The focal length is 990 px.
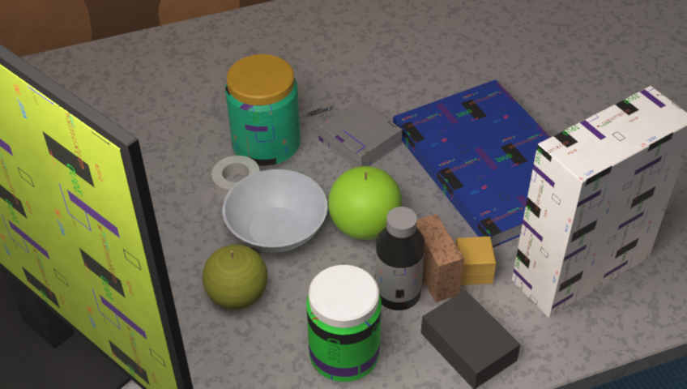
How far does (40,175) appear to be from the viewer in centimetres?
70.2

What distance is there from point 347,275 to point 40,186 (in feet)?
1.100

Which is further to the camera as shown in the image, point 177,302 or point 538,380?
point 177,302

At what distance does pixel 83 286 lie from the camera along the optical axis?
0.783m

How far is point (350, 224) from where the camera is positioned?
107.9cm

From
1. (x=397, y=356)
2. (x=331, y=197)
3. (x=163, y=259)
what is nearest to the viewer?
(x=163, y=259)

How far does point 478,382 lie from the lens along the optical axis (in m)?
0.983

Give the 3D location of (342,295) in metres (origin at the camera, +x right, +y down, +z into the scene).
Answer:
(-0.001, 0.095, 0.934)

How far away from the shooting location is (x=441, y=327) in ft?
3.290

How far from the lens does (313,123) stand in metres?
1.254

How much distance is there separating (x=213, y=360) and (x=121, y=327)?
0.250 metres

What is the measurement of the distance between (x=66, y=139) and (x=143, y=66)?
0.727 metres

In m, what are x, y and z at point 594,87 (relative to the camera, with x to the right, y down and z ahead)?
(0.330, -0.141, 1.298)

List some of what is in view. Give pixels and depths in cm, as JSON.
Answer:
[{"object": "bottle", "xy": [399, 260], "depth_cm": 99.3}, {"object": "block", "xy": [470, 339], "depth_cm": 99.3}]

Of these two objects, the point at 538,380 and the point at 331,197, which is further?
the point at 331,197

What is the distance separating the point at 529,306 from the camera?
1057mm

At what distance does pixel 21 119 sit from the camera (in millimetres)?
662

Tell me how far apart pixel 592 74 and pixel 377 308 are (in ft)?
1.794
